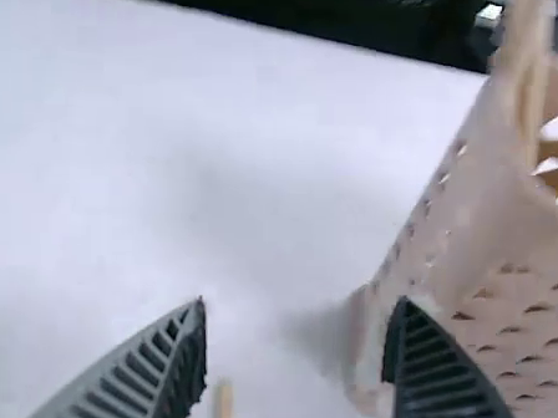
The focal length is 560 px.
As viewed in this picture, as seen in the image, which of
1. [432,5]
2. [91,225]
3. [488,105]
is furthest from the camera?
[432,5]

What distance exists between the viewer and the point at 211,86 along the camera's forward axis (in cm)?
39.5

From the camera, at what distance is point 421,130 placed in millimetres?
408

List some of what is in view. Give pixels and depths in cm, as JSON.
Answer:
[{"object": "basket", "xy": [510, 268], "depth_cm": 17.0}]

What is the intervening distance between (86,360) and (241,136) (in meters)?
0.177

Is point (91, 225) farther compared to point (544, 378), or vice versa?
point (91, 225)

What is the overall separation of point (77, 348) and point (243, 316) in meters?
0.081

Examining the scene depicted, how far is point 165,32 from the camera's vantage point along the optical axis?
424 mm

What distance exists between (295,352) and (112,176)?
0.147 meters

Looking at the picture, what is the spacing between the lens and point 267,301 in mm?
292

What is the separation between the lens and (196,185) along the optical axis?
1.094ft

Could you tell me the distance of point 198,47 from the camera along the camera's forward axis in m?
0.421

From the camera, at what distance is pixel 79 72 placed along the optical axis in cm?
37.7

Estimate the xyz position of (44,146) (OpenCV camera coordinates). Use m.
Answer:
(-0.141, -0.038, 0.329)

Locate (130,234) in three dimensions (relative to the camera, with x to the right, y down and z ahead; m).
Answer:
(-0.081, 0.014, 0.301)

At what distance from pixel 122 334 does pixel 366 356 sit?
0.375 feet

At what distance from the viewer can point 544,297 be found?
0.579ft

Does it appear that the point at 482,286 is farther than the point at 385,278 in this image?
No
